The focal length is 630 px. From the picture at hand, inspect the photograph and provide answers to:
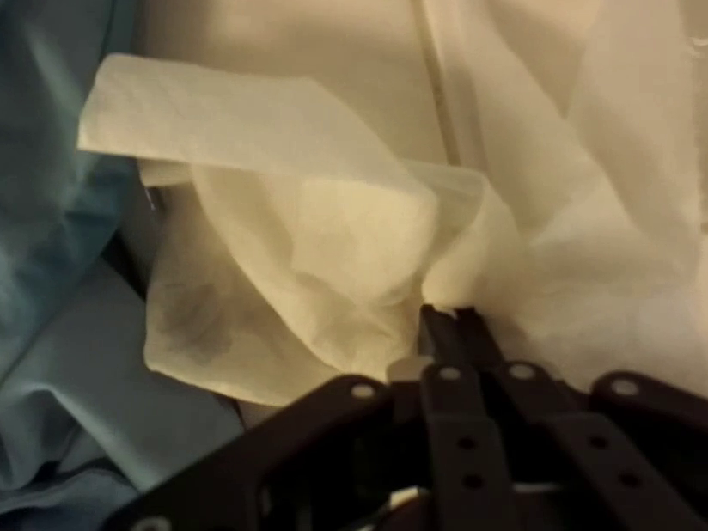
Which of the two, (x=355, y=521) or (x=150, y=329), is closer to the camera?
(x=355, y=521)

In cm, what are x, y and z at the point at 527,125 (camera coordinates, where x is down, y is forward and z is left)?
(-3.3, 14.7, -4.0)

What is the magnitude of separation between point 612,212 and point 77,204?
0.394 feet

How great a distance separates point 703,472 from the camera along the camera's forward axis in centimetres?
10.8

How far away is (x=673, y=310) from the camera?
0.140m

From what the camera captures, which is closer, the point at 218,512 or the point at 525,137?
the point at 218,512

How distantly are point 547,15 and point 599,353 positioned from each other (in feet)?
0.251

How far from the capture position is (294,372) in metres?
0.174

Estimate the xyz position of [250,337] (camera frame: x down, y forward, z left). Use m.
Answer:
(0.020, 0.174, 0.029)

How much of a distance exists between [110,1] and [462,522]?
0.121 metres

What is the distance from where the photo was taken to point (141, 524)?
0.086 meters

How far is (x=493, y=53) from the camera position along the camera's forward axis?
145mm

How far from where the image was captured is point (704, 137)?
14.5 cm

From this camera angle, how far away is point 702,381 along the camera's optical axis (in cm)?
13.7

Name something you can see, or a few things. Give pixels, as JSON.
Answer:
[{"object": "white tissue", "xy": [337, 234]}]

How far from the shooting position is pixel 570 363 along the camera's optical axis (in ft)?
0.465

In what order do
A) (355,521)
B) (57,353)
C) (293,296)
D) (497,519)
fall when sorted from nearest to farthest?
(497,519) → (355,521) → (57,353) → (293,296)

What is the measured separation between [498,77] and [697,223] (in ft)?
0.183
